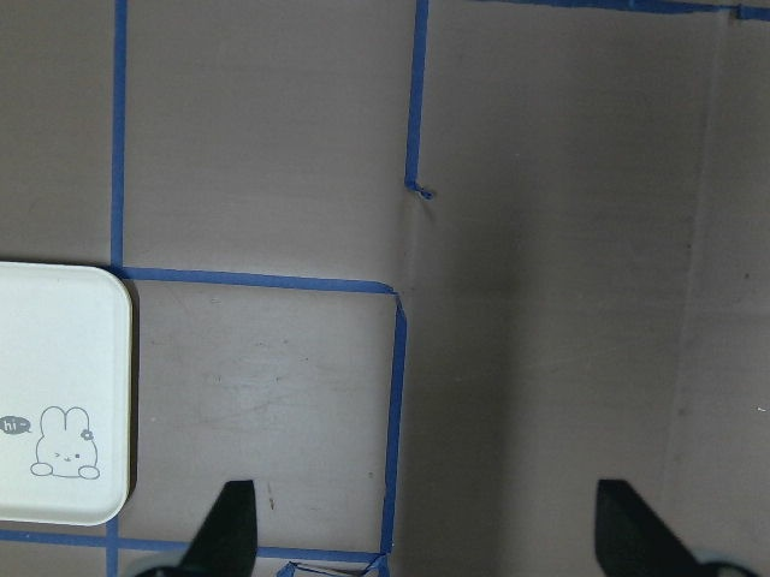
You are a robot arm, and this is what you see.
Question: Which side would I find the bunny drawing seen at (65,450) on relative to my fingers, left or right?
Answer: left

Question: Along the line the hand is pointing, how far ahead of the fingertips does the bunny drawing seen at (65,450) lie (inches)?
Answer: 12.1 inches

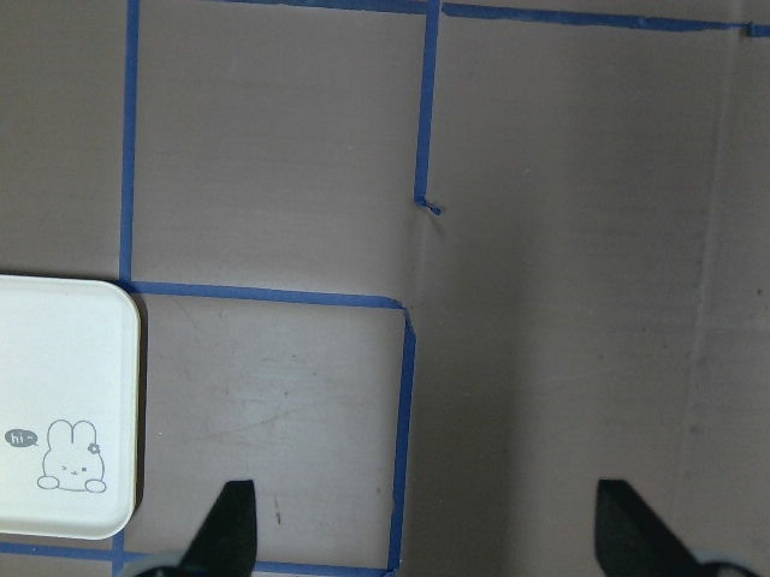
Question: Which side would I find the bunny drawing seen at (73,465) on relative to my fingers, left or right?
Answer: left

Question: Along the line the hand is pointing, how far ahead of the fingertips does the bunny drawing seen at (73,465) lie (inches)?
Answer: 12.0 inches

